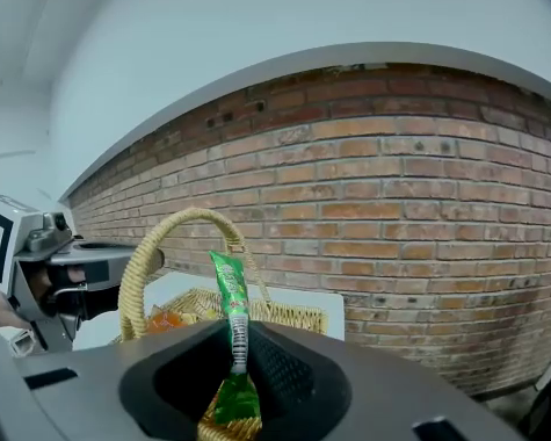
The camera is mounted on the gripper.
Operator: How far back from the lens is point (230, 243) (cm)? Reply in plain English.
Robot: Approximately 18.4 centimeters.
Operator: Would you say the shared basket at pixel (301, 316) or point (91, 158) is farther from the camera? Reply in plain English.
Robot: Point (91, 158) is deeper.
Operator: Point (234, 188): less than 150 centimeters from camera?
Robot: yes
Operator: Less than 100 centimeters between the lens and point (238, 139)?
Robot: yes
Operator: Between point (269, 274) and point (211, 88), what's closest to the camera? Reply in plain English.
Robot: Closer: point (211, 88)
Operator: From this vantage point, how far off is point (359, 159) (cm)? Reply in plain English.
Robot: It's roughly 48.3 centimeters from the lens.
